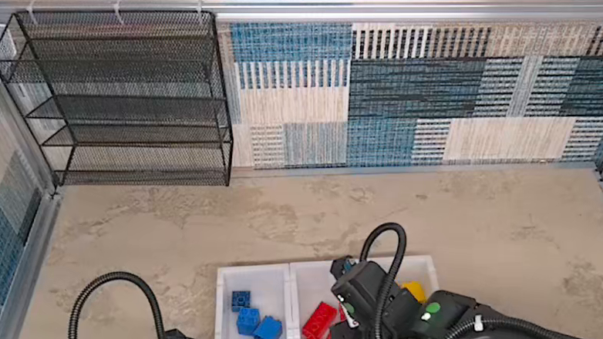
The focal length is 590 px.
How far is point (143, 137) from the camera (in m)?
1.185
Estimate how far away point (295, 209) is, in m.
1.172
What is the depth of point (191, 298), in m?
1.036
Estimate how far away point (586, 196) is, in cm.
119.1
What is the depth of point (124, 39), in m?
1.023
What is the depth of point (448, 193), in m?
1.192
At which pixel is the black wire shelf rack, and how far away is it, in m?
(111, 97), 1.114 m
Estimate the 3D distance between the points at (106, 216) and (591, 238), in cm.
94.5
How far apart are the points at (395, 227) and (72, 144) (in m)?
0.748
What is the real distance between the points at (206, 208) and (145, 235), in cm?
12.9
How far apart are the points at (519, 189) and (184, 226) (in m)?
0.682
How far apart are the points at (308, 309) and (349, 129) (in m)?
0.404
